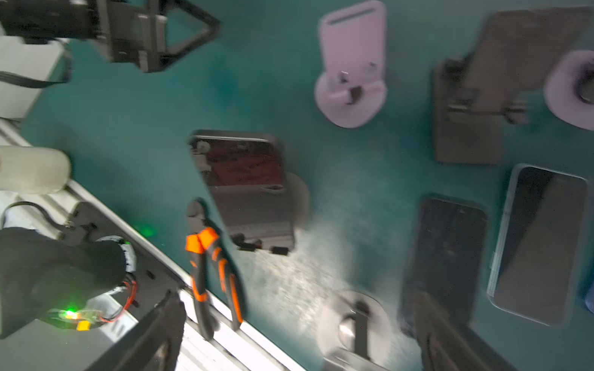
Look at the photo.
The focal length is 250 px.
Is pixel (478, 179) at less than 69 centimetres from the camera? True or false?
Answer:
True.
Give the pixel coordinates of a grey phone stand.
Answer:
(299, 198)
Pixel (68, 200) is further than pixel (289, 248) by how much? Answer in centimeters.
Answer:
11.8 centimetres.
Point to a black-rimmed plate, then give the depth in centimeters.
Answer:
Not in the image.
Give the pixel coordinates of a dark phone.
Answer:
(244, 187)
